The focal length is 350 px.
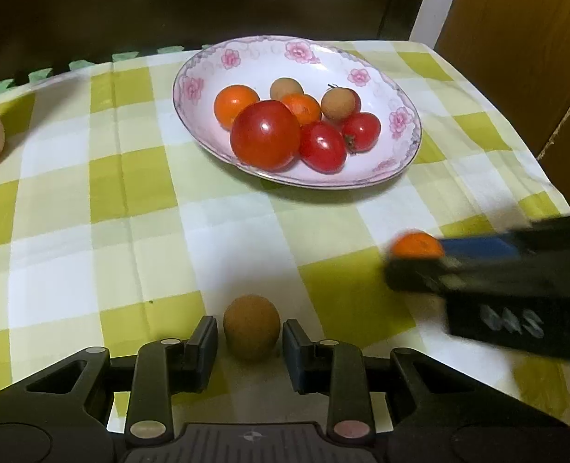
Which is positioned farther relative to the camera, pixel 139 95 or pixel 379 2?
pixel 379 2

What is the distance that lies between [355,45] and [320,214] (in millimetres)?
244

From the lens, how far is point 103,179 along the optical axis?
0.197 meters

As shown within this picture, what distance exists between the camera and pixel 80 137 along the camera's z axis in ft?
0.702

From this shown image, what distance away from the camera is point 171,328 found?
0.157 m

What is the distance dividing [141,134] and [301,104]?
11.4 cm

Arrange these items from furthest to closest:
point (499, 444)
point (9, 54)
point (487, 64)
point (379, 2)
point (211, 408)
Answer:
point (487, 64) > point (379, 2) > point (9, 54) > point (211, 408) > point (499, 444)

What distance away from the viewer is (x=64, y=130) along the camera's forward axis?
0.215 meters

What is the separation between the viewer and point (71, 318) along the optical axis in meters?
0.146

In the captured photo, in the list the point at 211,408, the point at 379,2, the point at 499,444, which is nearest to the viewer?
the point at 499,444

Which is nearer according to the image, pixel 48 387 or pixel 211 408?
pixel 48 387

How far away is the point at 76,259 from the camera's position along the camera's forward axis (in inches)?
6.47

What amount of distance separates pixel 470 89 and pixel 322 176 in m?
0.268

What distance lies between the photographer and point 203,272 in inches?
6.97

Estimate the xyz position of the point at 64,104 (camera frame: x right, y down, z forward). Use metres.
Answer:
(-0.180, -0.109, 0.230)

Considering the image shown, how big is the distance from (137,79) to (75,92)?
56mm

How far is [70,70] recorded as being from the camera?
0.259 m

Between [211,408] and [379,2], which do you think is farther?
[379,2]

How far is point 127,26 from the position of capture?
0.259m

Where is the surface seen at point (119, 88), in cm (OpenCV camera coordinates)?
(-13.5, -12.2, 24.9)

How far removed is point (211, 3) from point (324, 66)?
0.124 metres

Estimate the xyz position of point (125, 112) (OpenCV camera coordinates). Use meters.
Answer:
(-0.120, -0.093, 0.234)

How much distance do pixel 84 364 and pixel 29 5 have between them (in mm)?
319
